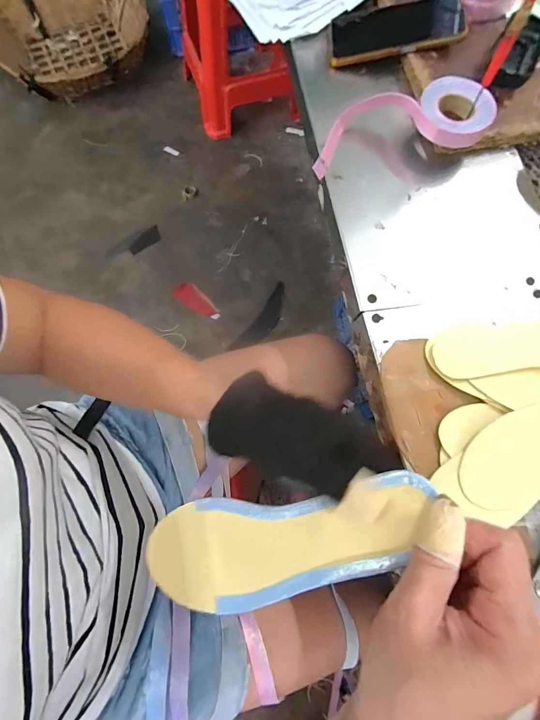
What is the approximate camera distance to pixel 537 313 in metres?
0.353

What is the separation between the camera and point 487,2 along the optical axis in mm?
429

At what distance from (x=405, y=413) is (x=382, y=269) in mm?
155

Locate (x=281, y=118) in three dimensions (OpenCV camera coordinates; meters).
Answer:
(0.044, -0.942, 1.350)

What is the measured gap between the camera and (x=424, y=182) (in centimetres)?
40.8

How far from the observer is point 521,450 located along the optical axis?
0.306 meters

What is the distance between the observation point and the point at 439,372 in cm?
33.3

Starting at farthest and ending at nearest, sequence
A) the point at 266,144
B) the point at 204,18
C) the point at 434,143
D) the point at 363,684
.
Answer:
the point at 266,144 > the point at 204,18 > the point at 434,143 > the point at 363,684

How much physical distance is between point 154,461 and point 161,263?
924 millimetres

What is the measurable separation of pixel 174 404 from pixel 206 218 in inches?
44.59

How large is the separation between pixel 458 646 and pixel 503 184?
0.458m

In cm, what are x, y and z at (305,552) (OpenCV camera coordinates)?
(2.1, 11.3, 20.3)

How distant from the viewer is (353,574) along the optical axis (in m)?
0.190

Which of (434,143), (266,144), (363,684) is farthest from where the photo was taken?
(266,144)

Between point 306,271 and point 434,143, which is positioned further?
point 306,271

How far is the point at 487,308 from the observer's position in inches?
13.91

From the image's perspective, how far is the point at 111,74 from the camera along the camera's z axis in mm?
1334

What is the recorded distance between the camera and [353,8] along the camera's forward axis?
0.476 meters

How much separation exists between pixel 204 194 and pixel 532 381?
50.25 inches

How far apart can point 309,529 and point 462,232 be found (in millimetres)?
358

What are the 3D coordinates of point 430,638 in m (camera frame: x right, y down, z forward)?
(0.068, 0.118, 0.147)

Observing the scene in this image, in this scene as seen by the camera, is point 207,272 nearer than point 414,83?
No

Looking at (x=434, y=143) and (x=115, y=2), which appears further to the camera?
(x=115, y=2)
